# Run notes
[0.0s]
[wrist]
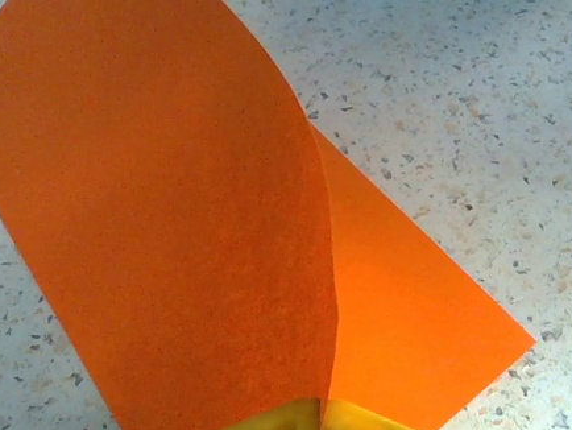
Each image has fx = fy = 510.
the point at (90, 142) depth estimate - 173 mm
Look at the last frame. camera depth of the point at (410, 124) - 175 mm
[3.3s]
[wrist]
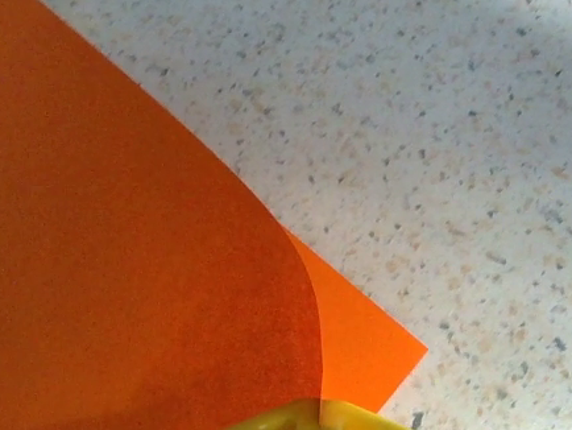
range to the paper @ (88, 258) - 137 mm
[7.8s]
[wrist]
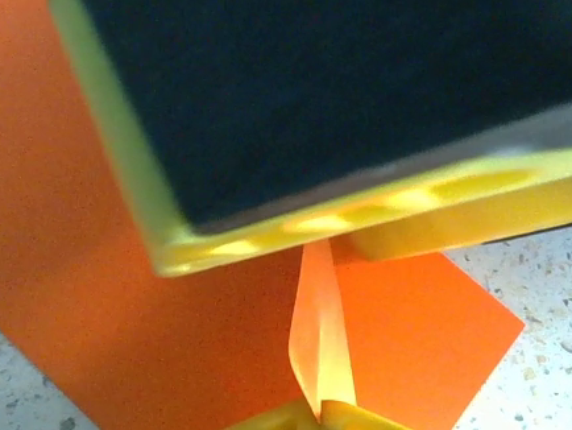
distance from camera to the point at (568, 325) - 152 mm
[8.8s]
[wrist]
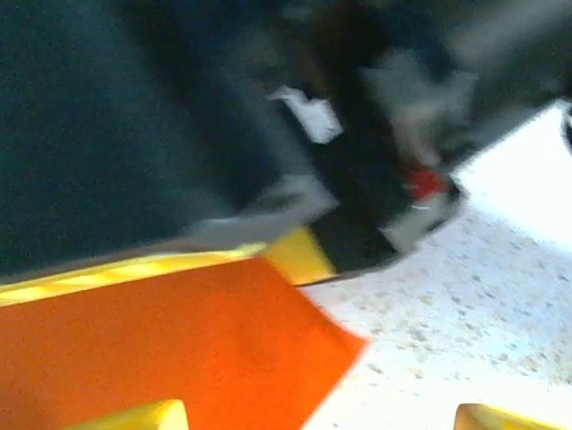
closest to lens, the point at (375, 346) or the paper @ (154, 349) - The paper @ (154, 349)
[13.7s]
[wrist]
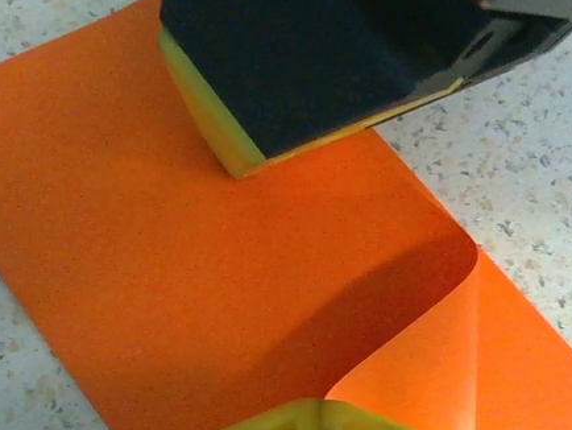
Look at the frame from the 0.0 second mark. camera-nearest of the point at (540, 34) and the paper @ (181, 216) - The paper @ (181, 216)
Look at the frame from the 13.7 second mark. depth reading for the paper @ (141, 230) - 130 mm
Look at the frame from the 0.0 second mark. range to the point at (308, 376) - 127 mm
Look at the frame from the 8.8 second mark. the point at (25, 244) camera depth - 69 mm
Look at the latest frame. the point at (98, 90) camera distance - 142 mm
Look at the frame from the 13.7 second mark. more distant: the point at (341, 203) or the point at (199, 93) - The point at (341, 203)
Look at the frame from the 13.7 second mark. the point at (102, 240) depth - 129 mm
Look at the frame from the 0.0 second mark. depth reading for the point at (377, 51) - 194 mm
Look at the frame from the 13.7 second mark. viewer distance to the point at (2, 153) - 134 mm
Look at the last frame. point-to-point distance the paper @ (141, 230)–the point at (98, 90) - 42 mm
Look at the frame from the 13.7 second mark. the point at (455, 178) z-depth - 142 mm
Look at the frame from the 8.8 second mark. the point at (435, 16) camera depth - 90 mm
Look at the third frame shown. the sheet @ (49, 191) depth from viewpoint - 148 mm
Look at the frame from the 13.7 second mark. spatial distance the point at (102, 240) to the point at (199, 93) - 48 mm
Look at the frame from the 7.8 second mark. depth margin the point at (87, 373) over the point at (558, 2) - 101 mm
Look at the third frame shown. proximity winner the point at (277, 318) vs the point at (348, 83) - The point at (348, 83)
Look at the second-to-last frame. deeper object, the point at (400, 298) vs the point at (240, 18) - The point at (400, 298)
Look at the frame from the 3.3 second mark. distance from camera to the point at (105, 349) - 127 mm
